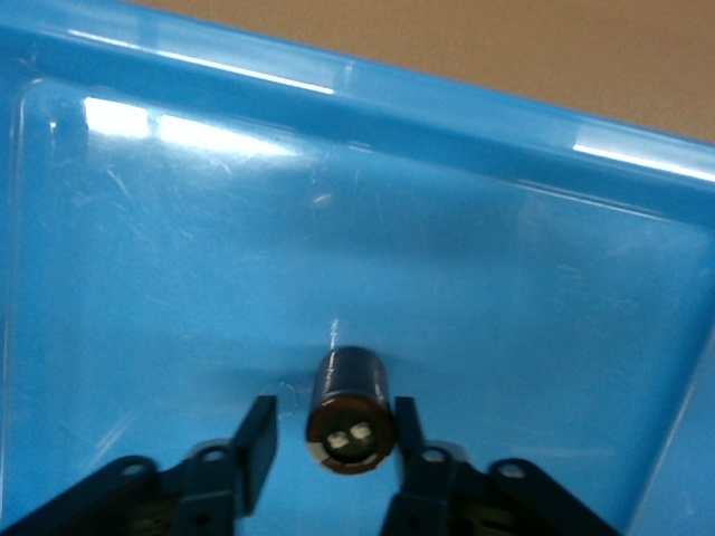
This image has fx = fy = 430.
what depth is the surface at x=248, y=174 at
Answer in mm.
The surface at x=248, y=174 sits about 161 millimetres away.

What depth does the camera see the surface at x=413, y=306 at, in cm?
I'd say 17 centimetres.

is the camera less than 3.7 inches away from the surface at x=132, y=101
No.

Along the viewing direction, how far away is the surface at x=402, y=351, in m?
0.18 metres.

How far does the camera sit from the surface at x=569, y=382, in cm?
Close to 18 centimetres.

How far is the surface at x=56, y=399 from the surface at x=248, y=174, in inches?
Looks like 5 inches.

